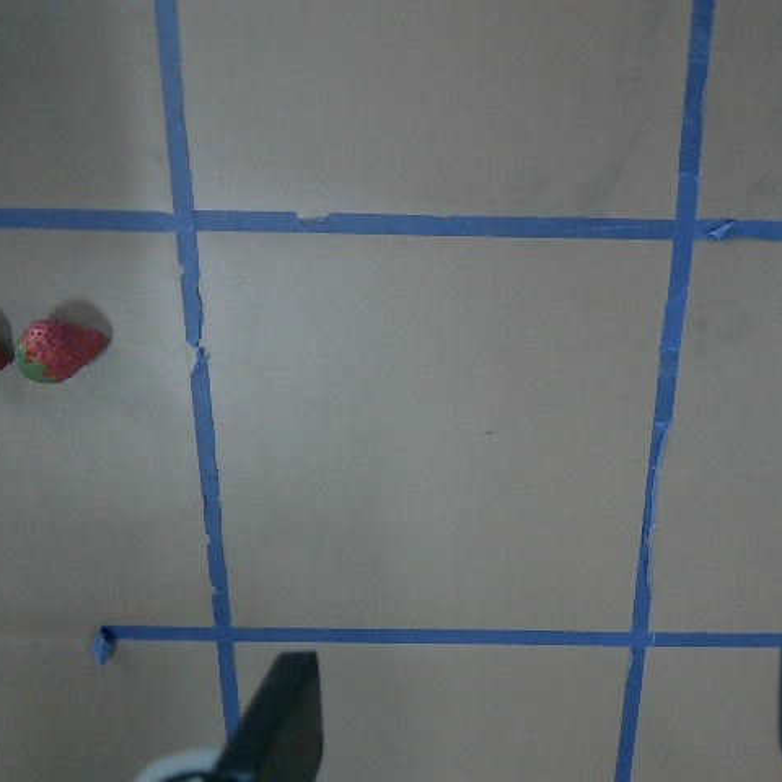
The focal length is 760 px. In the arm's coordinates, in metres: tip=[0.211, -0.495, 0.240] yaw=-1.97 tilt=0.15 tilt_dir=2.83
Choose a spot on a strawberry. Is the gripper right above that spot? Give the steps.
Strawberry: at (56, 349)
Where the gripper would land: (508, 387)
Gap right in the image ≈ -0.215 m
Gap up in the image ≈ 0.032 m
Image right, in the arm's axes = (cos(yaw), sin(yaw)) = (cos(-1.97), sin(-1.97)) = (-0.389, -0.921)
Image up, in the arm's axes = (-sin(yaw), cos(yaw)) = (0.921, -0.389)
Move = gap right × image right + gap up × image up = -0.215 × (-0.389, -0.921) + 0.032 × (0.921, -0.389) = (0.113, 0.186) m
New position = tip + move = (0.211, -0.495) + (0.113, 0.186) = (0.324, -0.309) m
Length of the move = √(0.113² + 0.186²) = 0.218 m
Lined up (within 0.02 m)? 0.218 ≥ 0.02, so no
